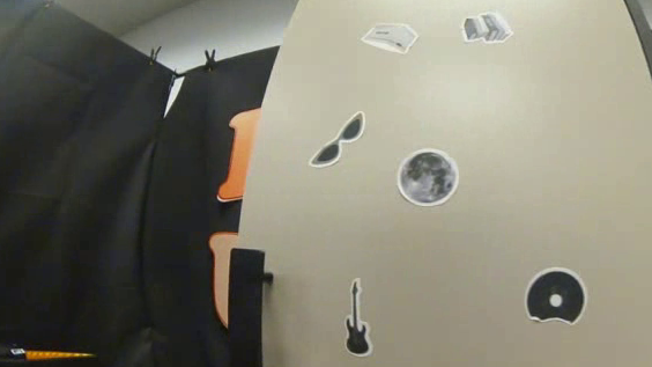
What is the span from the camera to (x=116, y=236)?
27.49 inches

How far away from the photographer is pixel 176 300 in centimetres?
66.0

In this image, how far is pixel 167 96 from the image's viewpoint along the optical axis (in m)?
0.865

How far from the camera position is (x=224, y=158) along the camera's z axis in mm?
753

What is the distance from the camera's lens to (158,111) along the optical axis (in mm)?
842

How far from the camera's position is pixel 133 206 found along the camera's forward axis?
28.79 inches

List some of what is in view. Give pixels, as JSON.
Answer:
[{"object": "pale door", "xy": [454, 269]}]
